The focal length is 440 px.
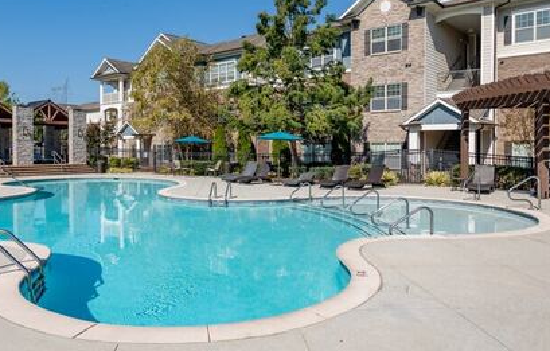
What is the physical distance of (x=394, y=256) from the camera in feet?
23.8

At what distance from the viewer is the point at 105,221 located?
12892 mm

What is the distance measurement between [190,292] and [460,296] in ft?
12.8

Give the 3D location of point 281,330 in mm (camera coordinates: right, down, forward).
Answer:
(43, 1452, 4348)

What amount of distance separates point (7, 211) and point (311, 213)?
32.2ft

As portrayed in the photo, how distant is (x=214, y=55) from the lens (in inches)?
1268

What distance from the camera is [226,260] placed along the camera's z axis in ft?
29.6

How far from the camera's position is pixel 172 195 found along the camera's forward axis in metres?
16.0

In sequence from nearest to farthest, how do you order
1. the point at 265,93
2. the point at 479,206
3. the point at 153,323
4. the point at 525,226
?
the point at 153,323, the point at 525,226, the point at 479,206, the point at 265,93

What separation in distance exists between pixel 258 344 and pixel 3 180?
22392 mm

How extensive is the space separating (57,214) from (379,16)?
66.1 ft

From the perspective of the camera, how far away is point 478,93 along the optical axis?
52.3 feet

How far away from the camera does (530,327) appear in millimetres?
4662

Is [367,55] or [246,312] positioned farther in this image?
[367,55]

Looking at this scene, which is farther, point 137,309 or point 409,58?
point 409,58

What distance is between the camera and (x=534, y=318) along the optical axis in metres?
4.91

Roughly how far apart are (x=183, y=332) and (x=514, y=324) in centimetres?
321

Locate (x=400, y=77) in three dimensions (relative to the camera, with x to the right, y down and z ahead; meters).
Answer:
(6.77, -5.45, 24.61)

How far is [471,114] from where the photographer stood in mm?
23314

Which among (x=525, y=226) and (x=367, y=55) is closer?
(x=525, y=226)

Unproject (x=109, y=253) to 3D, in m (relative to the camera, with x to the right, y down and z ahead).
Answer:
(-3.57, 1.67, 9.28)

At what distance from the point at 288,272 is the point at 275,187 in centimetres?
1033

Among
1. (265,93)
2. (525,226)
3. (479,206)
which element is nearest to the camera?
(525,226)
